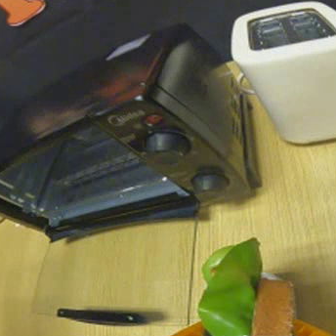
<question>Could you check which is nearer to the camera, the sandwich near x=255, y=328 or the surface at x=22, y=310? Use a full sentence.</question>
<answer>The sandwich near x=255, y=328 and the surface at x=22, y=310 differ in depth, and the closer of them is the sandwich near x=255, y=328.</answer>
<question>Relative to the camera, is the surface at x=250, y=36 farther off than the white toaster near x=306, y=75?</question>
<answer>yes</answer>
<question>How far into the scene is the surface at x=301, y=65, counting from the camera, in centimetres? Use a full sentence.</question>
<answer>The camera is separated from the surface at x=301, y=65 by 24.8 centimetres.</answer>
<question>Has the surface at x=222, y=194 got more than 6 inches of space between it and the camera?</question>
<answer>yes</answer>
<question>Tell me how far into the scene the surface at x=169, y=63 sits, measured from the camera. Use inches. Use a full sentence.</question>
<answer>The camera is separated from the surface at x=169, y=63 by 10.3 inches.</answer>
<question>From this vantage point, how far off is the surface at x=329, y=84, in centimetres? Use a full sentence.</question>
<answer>The depth of the surface at x=329, y=84 is 25.7 centimetres.</answer>
